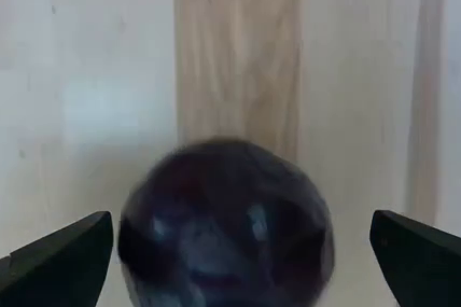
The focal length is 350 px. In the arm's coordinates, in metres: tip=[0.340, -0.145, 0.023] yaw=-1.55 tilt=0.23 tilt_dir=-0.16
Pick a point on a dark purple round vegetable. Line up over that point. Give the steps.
Dark purple round vegetable: pixel (227, 245)
Going straight down, the gripper lands at: (242, 229)
Error right in the picture ~ -0.007 m
Error up in the picture ~ 0.003 m
Picture right, in the arm's axes = (cos(yaw), sin(yaw)) = (cos(-1.55), sin(-1.55)) = (0.021, -1.000)
Picture up, in the arm's axes = (-sin(yaw), cos(yaw)) = (1.000, 0.021)
Move = error right * picture right + error up * picture up = -0.007 * (0.021, -1.000) + 0.003 * (1.000, 0.021) = (0.003, 0.007) m
New position = tip + move = (0.340, -0.145) + (0.003, 0.007) = (0.343, -0.138) m
Distance to move = sqrt(0.003**2 + 0.007**2) = 0.008 m
Already lined up (within 0.02 m)? 0.008 < 0.02, so yes
